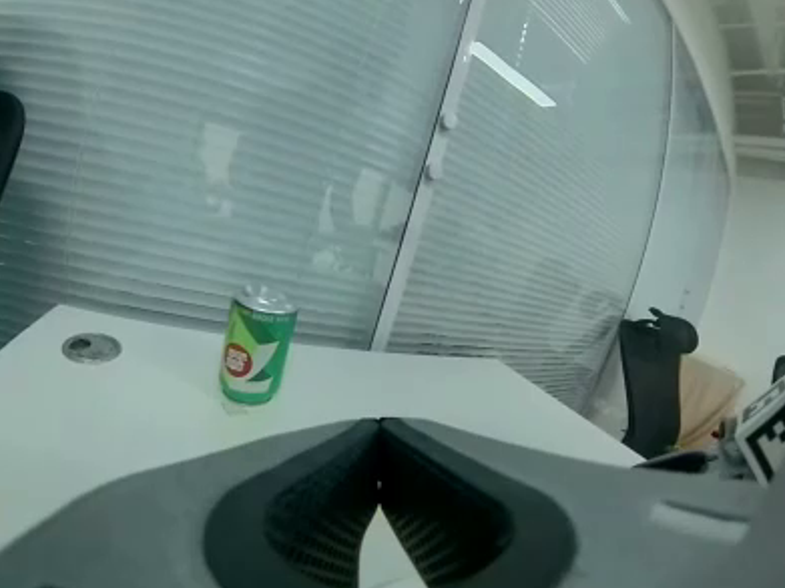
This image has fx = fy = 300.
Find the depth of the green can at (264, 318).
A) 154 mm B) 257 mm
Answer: B
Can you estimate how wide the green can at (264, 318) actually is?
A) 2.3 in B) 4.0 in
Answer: A
